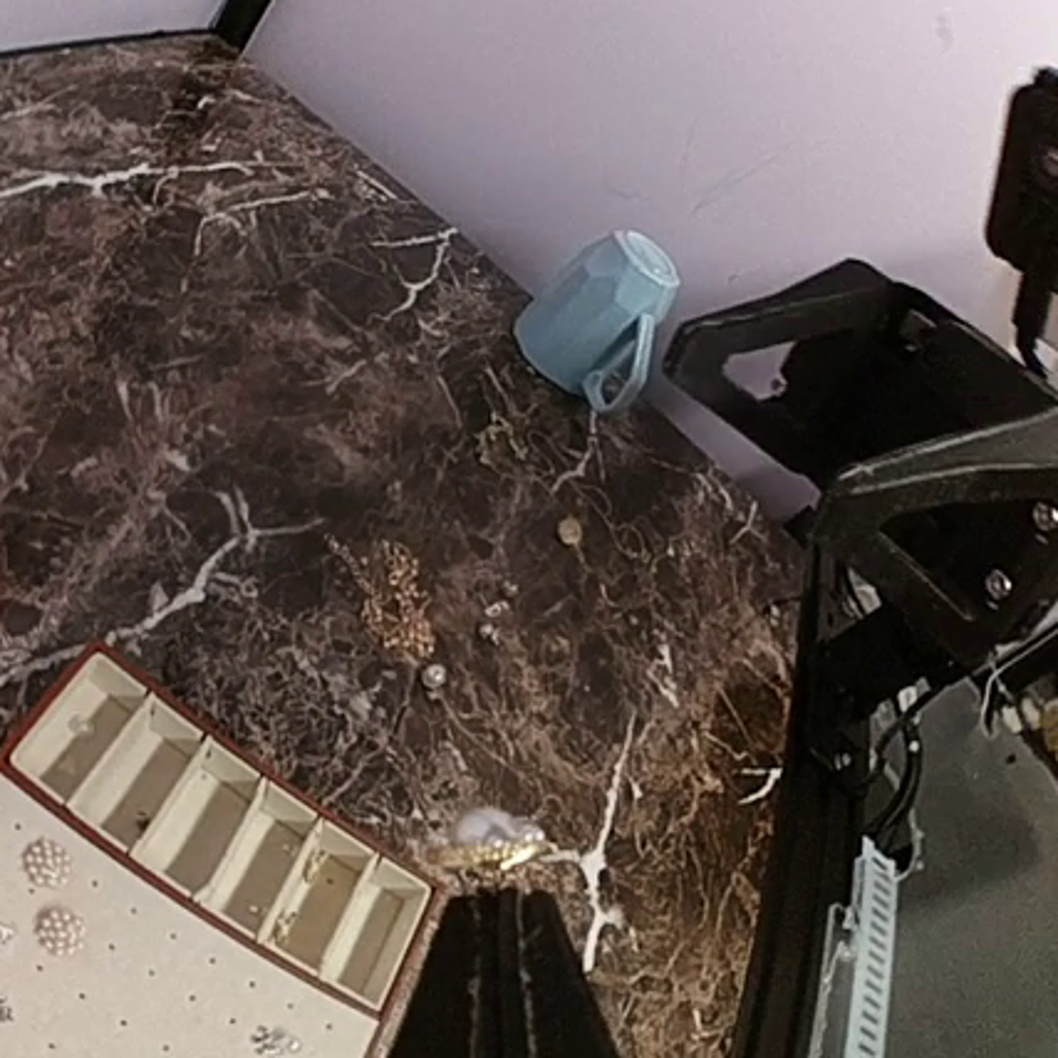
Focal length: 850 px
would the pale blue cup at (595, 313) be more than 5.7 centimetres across Yes.
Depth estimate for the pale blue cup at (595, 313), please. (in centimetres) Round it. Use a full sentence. From the viewpoint of this photo, the pale blue cup at (595, 313) is 58 centimetres away.
